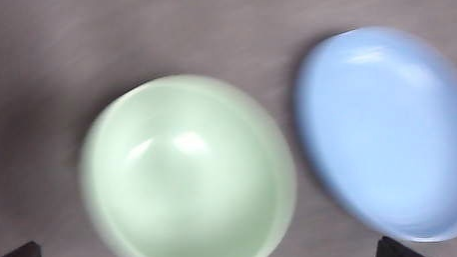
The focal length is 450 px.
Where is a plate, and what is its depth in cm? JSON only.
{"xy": [396, 134], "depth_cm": 41.9}
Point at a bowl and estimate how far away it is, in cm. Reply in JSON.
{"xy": [189, 178], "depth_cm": 34.6}
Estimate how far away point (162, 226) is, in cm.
32.4
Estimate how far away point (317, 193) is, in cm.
38.4
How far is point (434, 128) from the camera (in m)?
0.436
